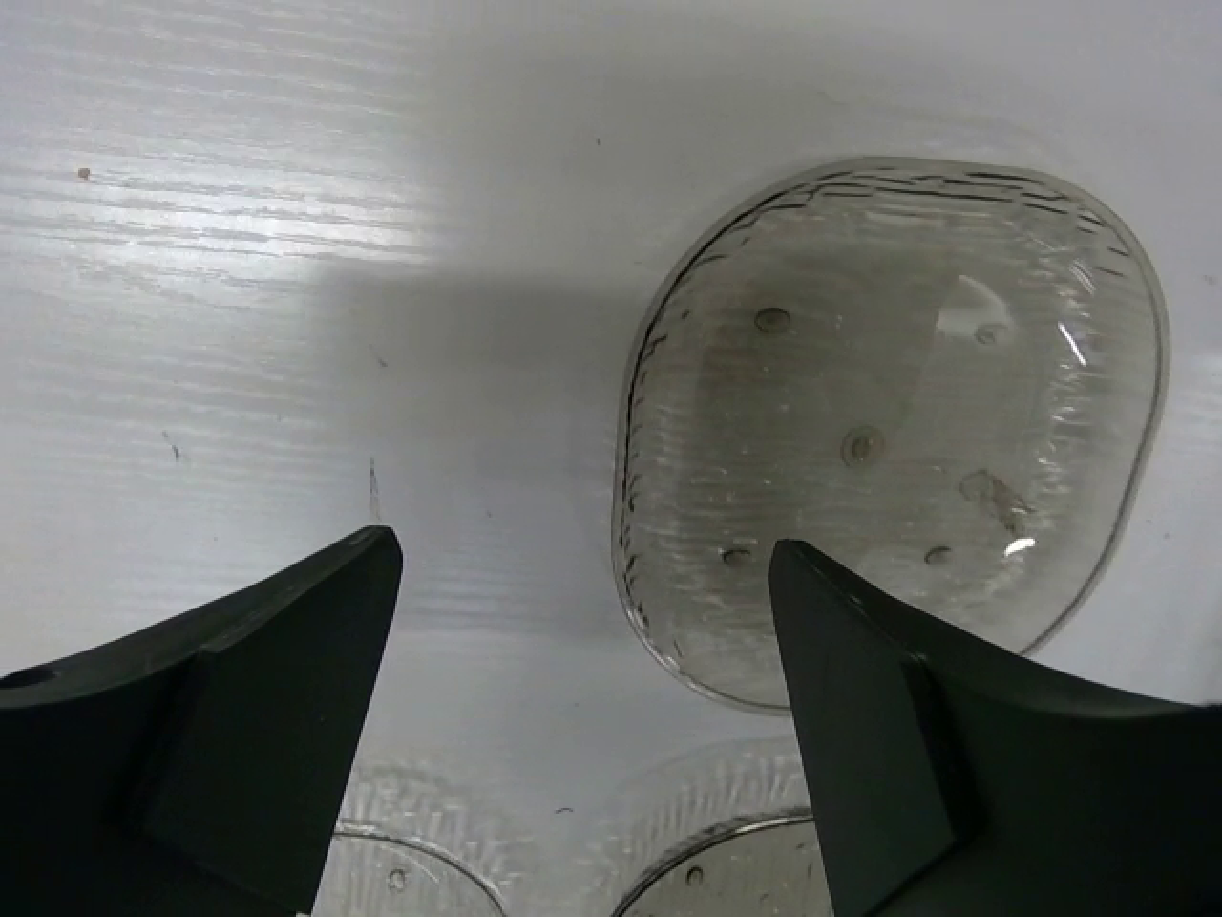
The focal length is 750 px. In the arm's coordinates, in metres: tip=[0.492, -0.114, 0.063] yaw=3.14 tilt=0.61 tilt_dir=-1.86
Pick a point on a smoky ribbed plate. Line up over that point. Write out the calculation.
Smoky ribbed plate: pixel (902, 371)
Going straight down, the gripper lands at: (554, 481)
Offset right in the picture ~ 0.092 m
Offset up in the picture ~ 0.026 m
Picture right, in the arm's axes = (cos(yaw), sin(yaw)) = (cos(3.14), sin(3.14)) = (-1.000, 0.002)
Picture up, in the arm's axes = (-sin(yaw), cos(yaw)) = (-0.002, -1.000)
Move = offset right * picture right + offset up * picture up = 0.092 * (-1.000, 0.002) + 0.026 * (-0.002, -1.000) = (-0.092, -0.026) m
Target = tip + move = (0.492, -0.114) + (-0.092, -0.026) = (0.400, -0.140) m
Distance to move = sqrt((-0.092)**2 + (-0.026)**2) = 0.096 m
Lined up before moving (within 0.02 m)? 0.096 >= 0.02, so no
